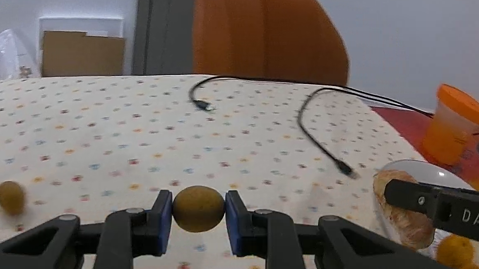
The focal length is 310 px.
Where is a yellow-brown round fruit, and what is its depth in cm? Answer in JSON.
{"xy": [198, 210], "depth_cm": 13.3}
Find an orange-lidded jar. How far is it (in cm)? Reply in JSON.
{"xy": [460, 116], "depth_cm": 33.8}
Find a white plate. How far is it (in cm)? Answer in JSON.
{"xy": [444, 178], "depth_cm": 27.9}
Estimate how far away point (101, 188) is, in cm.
25.3
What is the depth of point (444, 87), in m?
0.367
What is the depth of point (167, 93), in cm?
41.9
